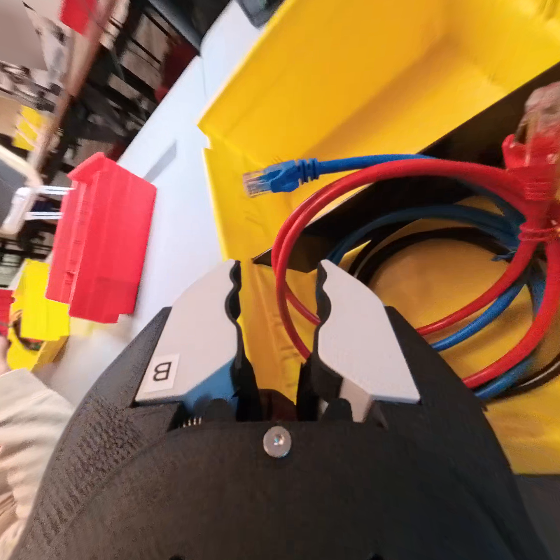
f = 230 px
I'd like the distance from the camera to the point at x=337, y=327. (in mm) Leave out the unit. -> 83
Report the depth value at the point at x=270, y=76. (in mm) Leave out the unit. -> 192
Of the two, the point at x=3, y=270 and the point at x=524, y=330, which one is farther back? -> point at x=3, y=270
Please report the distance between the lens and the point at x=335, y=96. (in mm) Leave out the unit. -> 215
